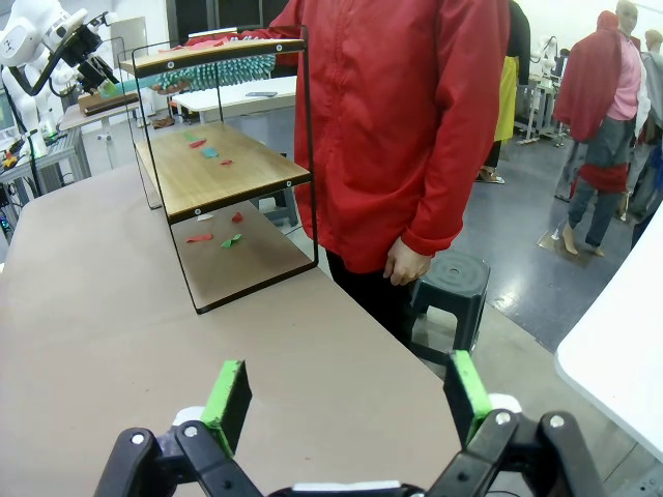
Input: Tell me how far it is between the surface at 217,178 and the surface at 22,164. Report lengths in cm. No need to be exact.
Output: approx. 200 centimetres
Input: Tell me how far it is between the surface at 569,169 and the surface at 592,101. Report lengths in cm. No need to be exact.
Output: approx. 106 centimetres
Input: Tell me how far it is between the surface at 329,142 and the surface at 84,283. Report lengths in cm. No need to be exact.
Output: approx. 53 centimetres
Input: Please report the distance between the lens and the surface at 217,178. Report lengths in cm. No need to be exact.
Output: approx. 51 centimetres
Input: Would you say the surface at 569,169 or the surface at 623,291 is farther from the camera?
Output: the surface at 569,169
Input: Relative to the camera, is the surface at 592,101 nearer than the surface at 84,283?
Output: no
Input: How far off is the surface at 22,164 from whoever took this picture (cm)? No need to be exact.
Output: approx. 158 centimetres
